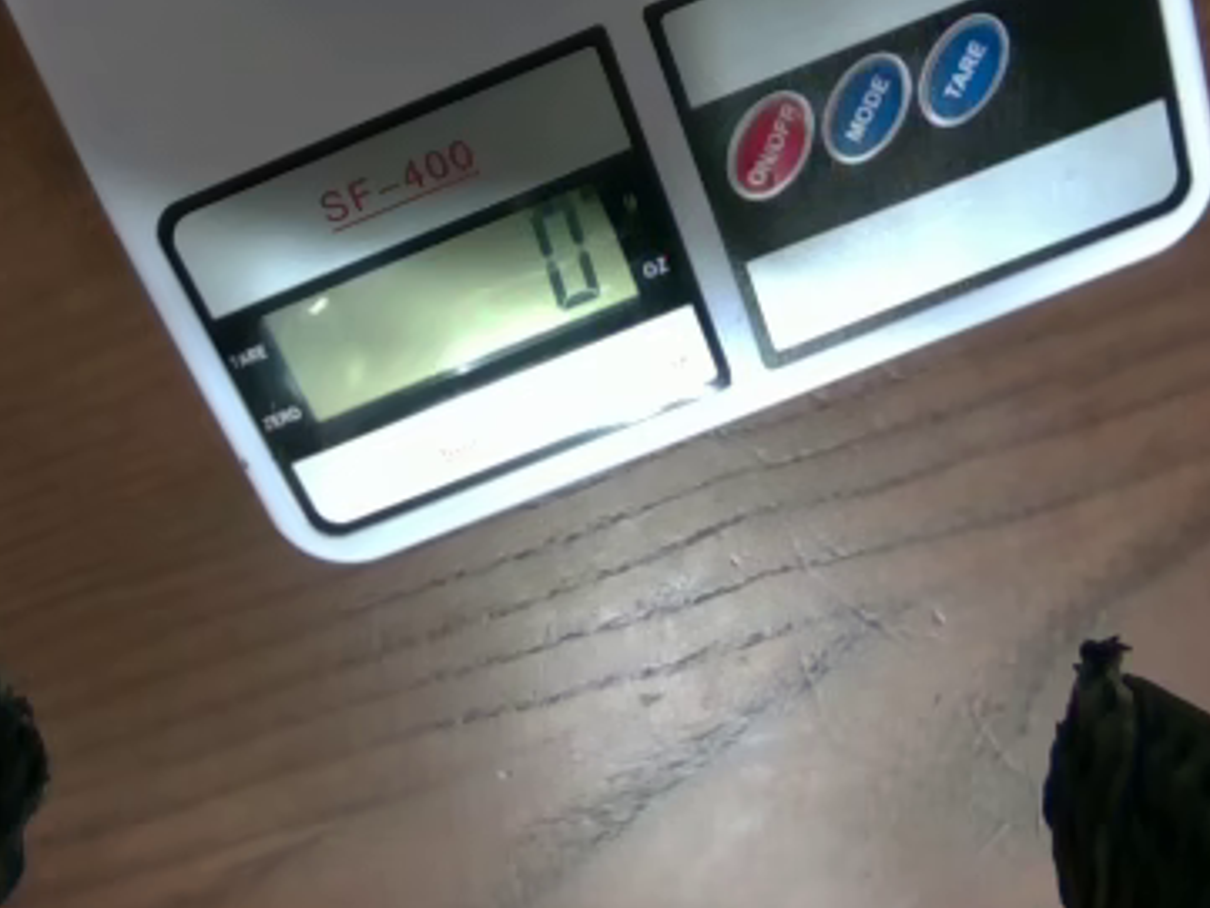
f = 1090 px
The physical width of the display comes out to 19 millimetres.
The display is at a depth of 157 millimetres.
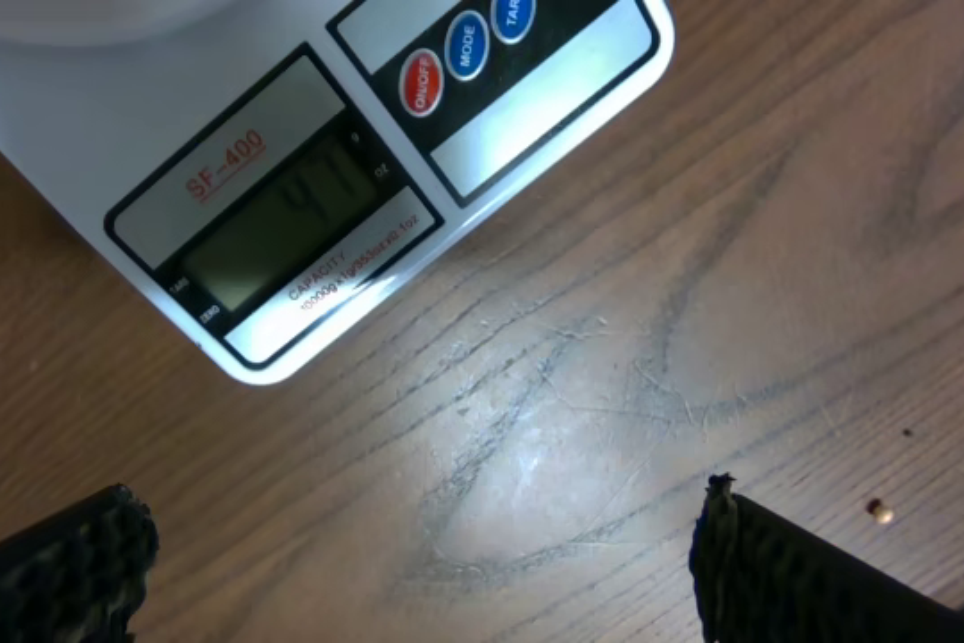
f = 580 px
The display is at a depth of 149 millimetres.
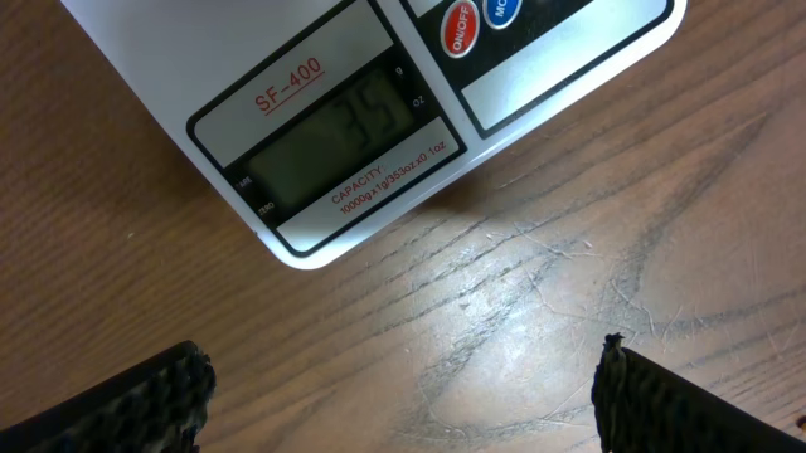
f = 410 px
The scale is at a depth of 122 millimetres.
